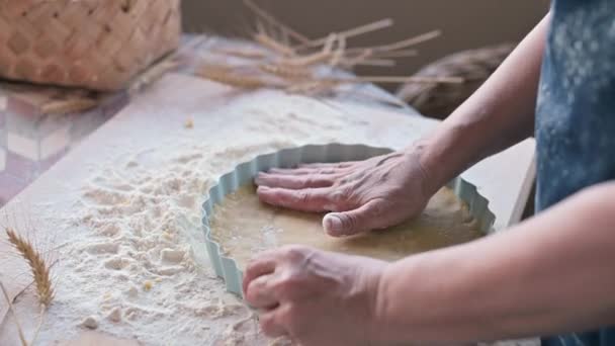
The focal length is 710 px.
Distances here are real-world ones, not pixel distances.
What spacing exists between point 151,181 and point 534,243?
678 mm

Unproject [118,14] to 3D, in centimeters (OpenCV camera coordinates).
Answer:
(-33, -28, 125)

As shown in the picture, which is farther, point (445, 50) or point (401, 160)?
point (445, 50)

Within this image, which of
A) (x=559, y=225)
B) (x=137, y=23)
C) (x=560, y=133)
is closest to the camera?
(x=559, y=225)

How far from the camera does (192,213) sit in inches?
40.8

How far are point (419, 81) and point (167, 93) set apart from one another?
19.7 inches

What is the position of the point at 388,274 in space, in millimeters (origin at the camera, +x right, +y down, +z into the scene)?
(75, 94, 652)

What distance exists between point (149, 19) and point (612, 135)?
0.91m

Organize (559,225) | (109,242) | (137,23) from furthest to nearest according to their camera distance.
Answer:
1. (137,23)
2. (109,242)
3. (559,225)

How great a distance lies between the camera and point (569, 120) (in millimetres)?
708

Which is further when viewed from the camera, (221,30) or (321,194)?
(221,30)

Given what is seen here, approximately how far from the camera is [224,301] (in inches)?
34.4

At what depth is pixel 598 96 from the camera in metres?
0.67

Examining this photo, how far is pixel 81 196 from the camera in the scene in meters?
1.05

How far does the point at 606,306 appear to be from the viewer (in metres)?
0.55

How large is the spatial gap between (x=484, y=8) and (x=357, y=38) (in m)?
0.39

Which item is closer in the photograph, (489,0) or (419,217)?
(419,217)

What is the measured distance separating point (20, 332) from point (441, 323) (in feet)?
1.53

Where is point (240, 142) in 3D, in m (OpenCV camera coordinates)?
(-0.12, -0.05, 1.23)

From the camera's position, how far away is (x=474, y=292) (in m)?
0.59

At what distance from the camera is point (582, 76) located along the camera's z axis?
687mm

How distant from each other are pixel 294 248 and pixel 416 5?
1.56 meters

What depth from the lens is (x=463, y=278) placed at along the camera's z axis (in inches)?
23.6
